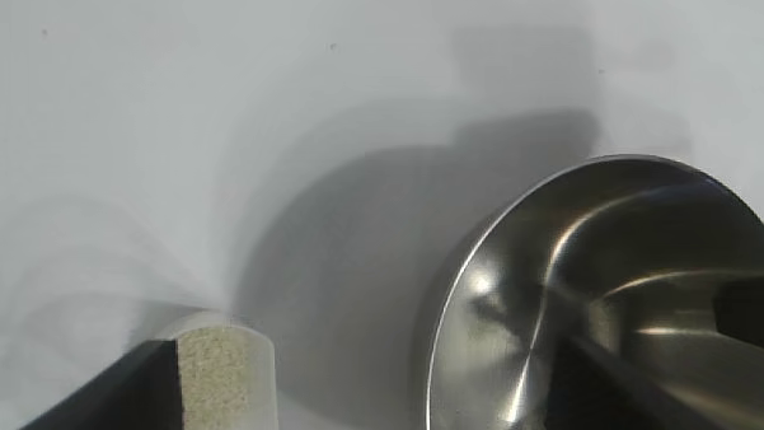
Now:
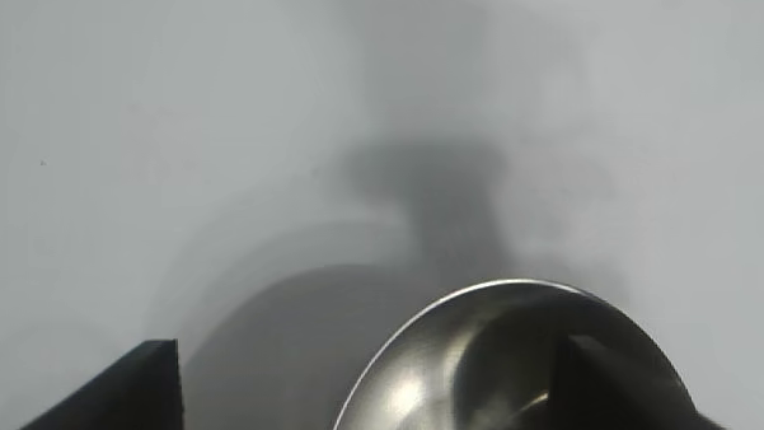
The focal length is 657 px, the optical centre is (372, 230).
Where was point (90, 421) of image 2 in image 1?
on the gripper
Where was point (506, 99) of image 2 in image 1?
out of view
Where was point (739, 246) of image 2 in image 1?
out of view
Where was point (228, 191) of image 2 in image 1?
[240, 58]
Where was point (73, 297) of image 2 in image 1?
[83, 168]
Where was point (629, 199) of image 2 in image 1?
[671, 71]
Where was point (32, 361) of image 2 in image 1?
[47, 234]
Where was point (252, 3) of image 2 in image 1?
out of view
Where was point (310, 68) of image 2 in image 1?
out of view
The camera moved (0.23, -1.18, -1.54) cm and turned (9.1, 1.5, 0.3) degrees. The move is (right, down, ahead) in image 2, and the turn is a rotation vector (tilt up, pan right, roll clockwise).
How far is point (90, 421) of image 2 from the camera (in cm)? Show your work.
In image 1: it moves with the camera, so can't triangulate
Depth ~ 8.9 cm
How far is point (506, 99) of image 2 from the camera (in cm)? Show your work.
In image 1: out of view, so can't triangulate
Depth ~ 42.8 cm
